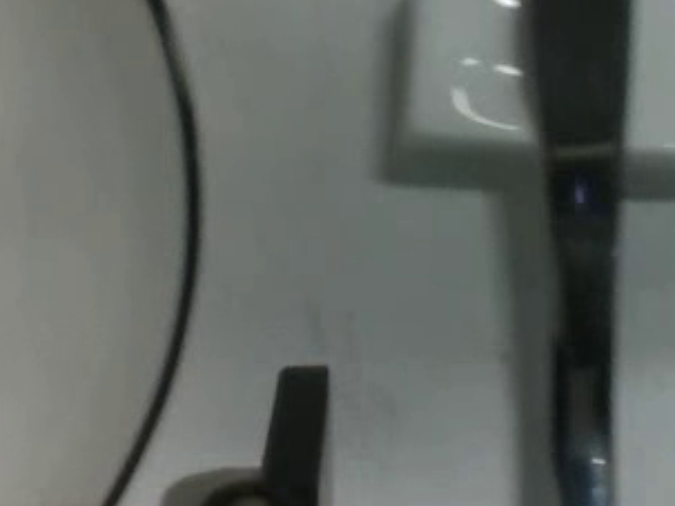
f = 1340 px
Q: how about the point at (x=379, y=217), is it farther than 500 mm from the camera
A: no
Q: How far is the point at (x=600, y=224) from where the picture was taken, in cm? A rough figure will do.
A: 21
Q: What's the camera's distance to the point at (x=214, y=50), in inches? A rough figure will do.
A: 9
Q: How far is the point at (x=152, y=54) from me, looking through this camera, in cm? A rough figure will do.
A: 22
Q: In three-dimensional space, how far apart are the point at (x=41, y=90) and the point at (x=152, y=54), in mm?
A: 21
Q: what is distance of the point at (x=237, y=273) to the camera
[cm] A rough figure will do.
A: 23
